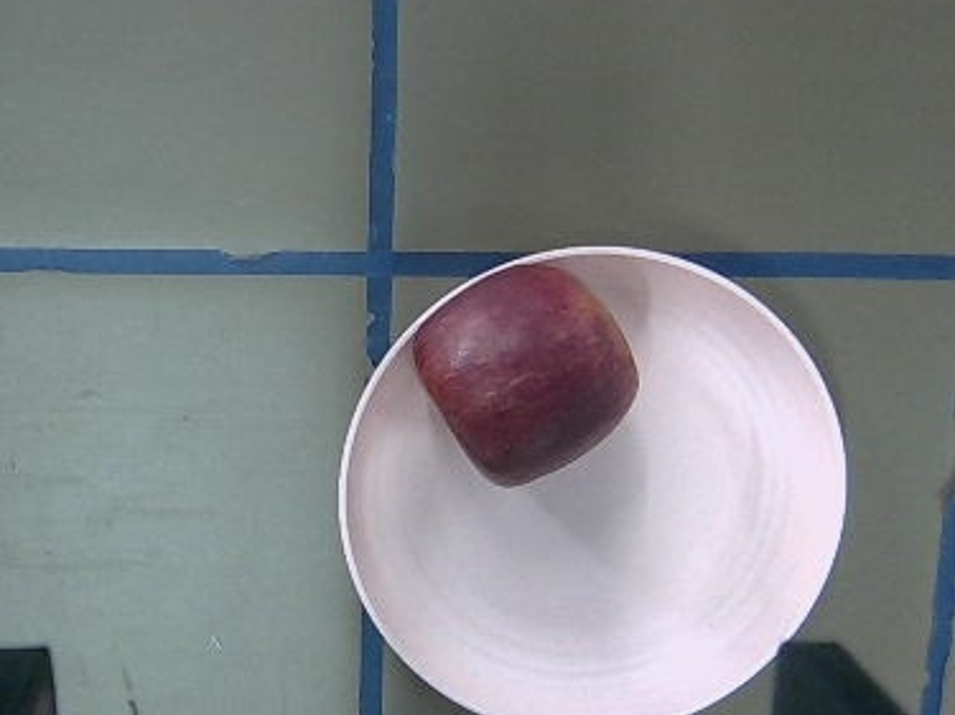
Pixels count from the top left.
After turning this image 90 degrees to the left, is the wide pink plate at (663,594) in the top or bottom half? Top.
Nudging the dark red apple sideways with fingers on its left side in the camera's view: toward the gripper or away from the gripper? Away from the gripper.
